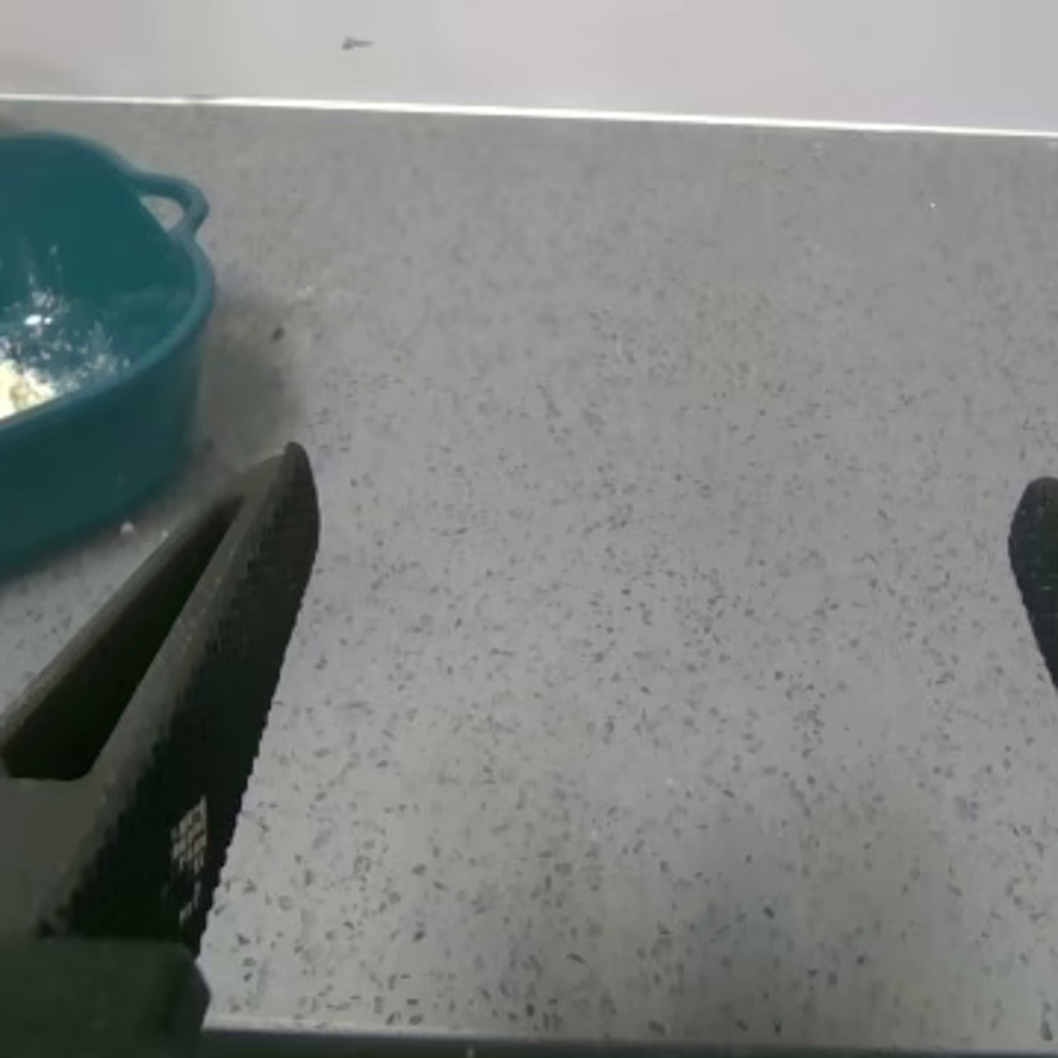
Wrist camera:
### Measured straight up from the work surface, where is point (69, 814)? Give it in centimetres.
19.3 cm.

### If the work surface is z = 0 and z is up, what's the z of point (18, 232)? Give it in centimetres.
4.8 cm.

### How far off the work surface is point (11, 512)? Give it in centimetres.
3.7 cm.

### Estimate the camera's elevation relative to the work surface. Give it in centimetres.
25.6 cm.

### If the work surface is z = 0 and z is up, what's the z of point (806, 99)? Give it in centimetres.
2.1 cm.

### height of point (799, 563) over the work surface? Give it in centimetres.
0.0 cm.

